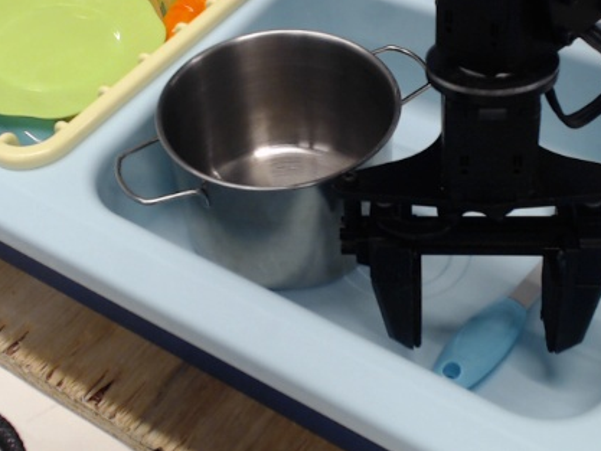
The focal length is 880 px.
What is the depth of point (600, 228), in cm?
28.7
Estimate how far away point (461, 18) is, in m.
0.251
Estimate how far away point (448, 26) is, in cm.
25.6
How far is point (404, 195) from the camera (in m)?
0.286
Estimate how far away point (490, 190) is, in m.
0.278
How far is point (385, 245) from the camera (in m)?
0.291
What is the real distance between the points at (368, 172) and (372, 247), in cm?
2.6
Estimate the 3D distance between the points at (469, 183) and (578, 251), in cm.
4.3
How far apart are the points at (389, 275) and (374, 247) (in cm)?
1.3
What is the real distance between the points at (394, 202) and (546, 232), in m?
0.053
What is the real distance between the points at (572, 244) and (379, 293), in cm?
6.7
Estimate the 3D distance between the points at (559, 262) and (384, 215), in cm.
6.3
